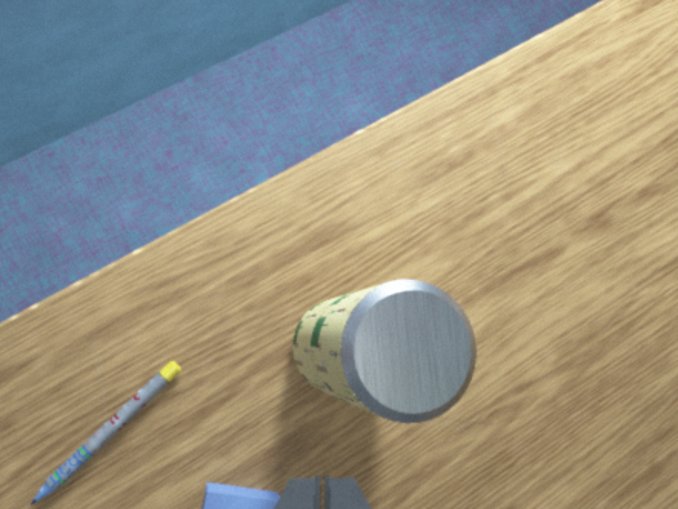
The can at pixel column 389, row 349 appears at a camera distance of 9.2 inches.
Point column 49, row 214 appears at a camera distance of 42.5 inches.
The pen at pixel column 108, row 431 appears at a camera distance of 12.9 inches.
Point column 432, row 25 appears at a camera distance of 50.3 inches.
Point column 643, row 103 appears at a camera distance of 16.9 inches.
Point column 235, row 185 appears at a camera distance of 45.4 inches.
